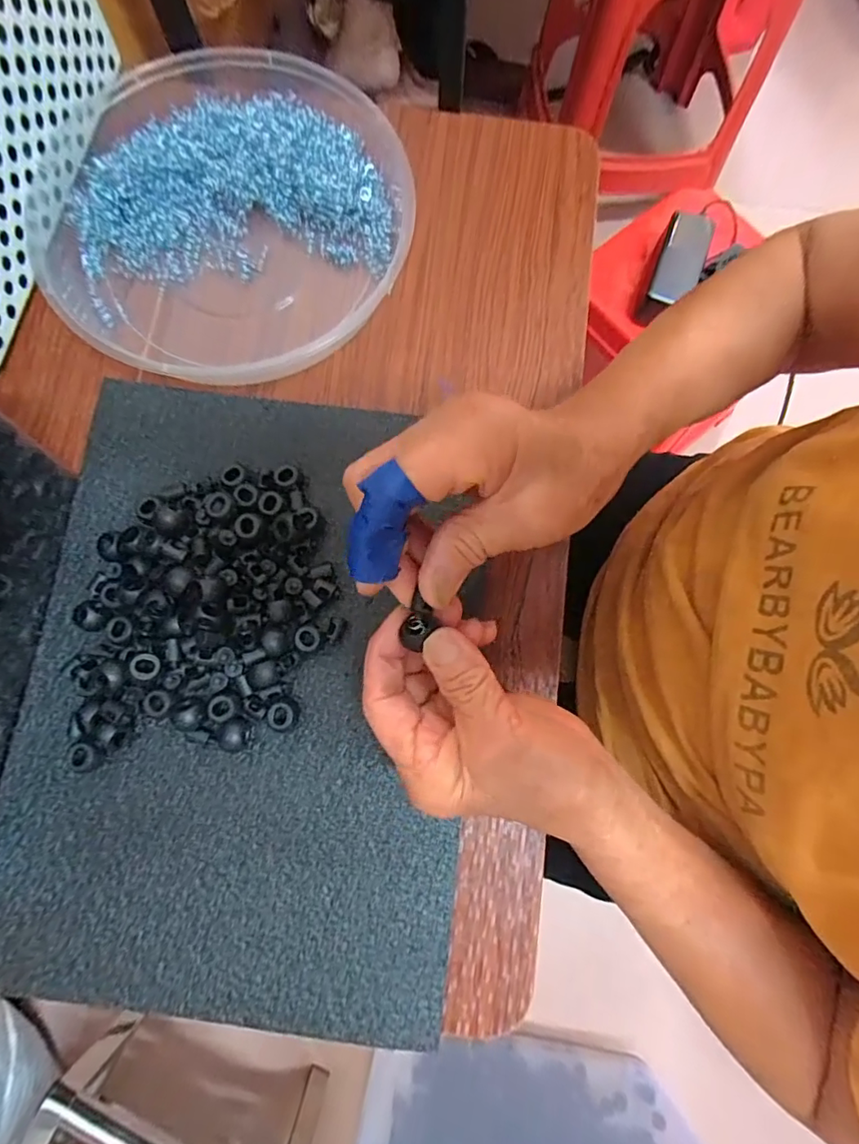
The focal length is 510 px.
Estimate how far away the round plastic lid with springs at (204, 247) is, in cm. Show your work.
Endpoints: (24, 216), (416, 216)
Actual size ≈ 25.4 cm
Size in pixels = 416 − 24 = 392 px
Depth = focal length × actual size / size in pixels = 510 × 25.4 / 392 = 33.0 cm
